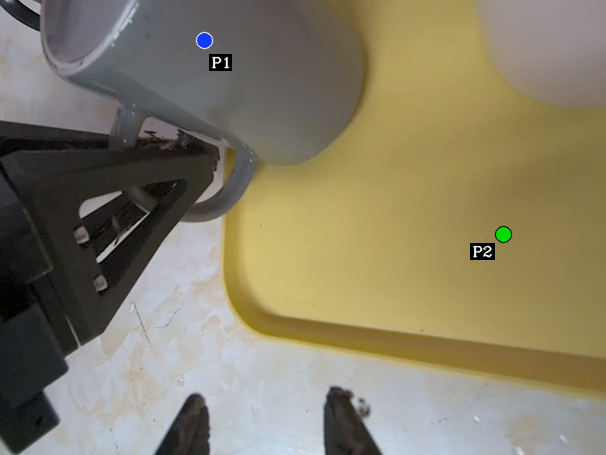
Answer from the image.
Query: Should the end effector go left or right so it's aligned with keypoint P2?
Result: Confirmed: right.
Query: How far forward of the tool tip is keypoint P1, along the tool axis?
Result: About 7.1 centimetres along the axis.
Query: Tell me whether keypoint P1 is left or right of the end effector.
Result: Left for keypoint P1.
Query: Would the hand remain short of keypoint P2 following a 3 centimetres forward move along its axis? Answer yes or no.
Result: Yes.
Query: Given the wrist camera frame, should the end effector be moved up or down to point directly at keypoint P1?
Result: Go up.
